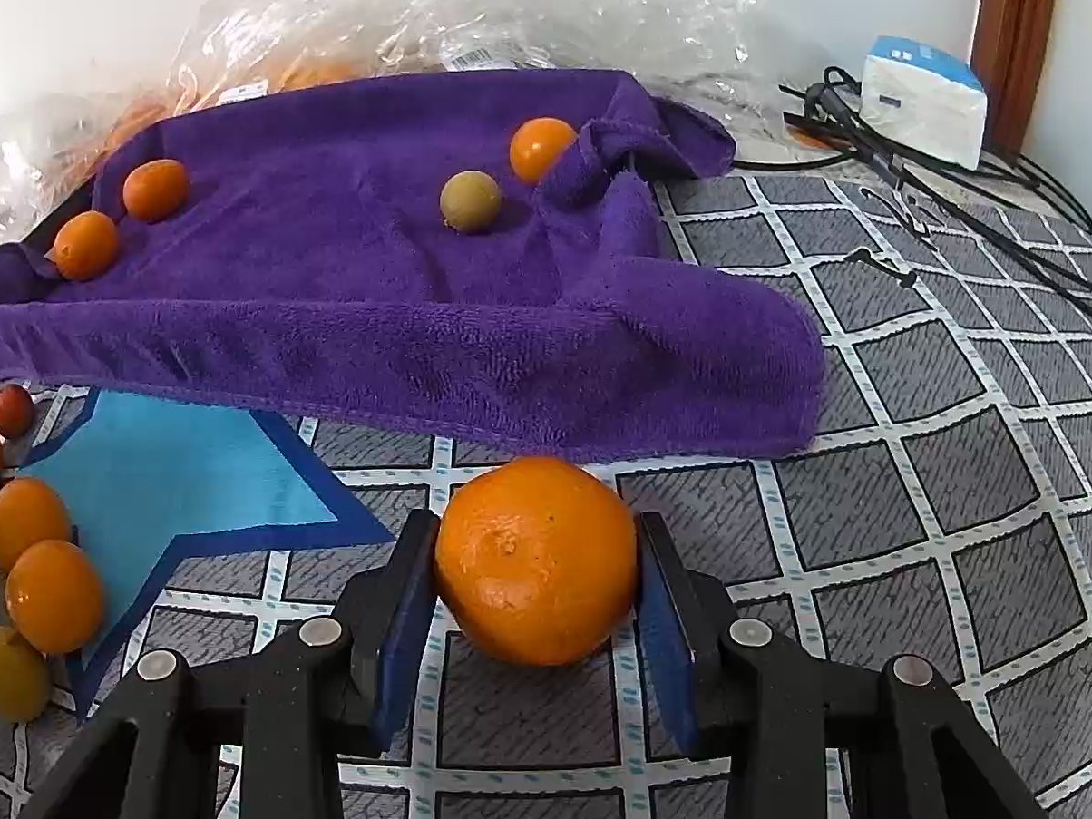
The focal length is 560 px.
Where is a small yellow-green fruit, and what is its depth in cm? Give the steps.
Location: (471, 199)
Edge pixels: (440, 202), (502, 202)
Apparent span = 502 - 440 = 62 px
Real span ~ 2.4 cm
Distance = focal length * real span / apparent span = 560 * 2.4 / 62 = 21.7 cm
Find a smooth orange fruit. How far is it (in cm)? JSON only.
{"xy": [536, 542], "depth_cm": 9.4}
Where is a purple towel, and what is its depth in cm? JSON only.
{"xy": [309, 280], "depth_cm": 19.9}
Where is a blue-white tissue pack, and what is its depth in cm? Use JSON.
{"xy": [924, 100], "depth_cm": 25.5}
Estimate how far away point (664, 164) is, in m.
0.213
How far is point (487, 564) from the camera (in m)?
0.093
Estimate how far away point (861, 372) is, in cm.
15.5
